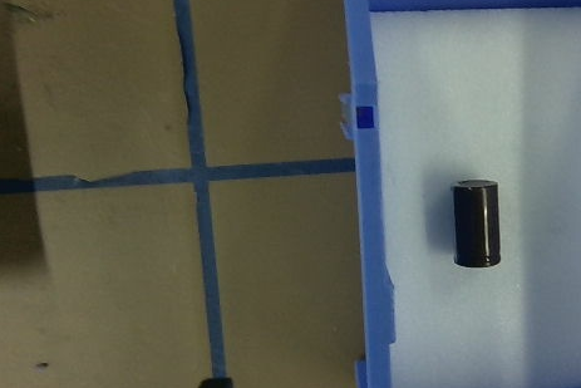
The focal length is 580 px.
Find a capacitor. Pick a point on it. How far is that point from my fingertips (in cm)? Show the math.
Where the fingertips would meet: at (406, 386), depth ≈ 16.0 cm
Capacitor: at (476, 197), depth ≈ 37.6 cm
Ahead = object depth - fingertip depth = 37.6 - 16.0 = 21.6 cm
Right of the fingertips ≈ 6.0 cm
Down from the fingertips ≈ -4.1 cm
Total distance = √(ahead² + right² + down²) = √(21.6² + 6.0² + (-4.1)²) = 22.8 cm
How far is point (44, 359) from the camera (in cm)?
41.2
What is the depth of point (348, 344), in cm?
42.6
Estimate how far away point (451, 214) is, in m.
0.410
